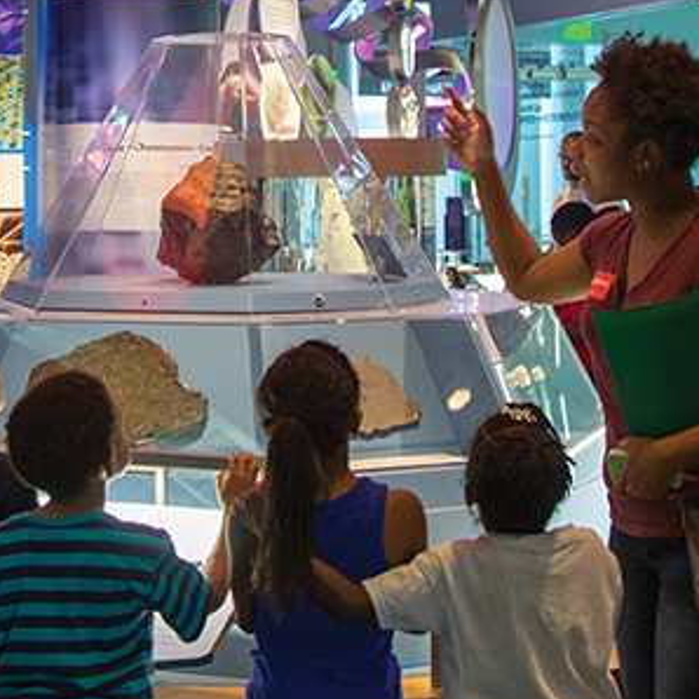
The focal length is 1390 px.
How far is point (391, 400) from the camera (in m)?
2.88
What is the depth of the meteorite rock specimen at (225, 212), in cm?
331.1
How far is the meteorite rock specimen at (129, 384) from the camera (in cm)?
291.2
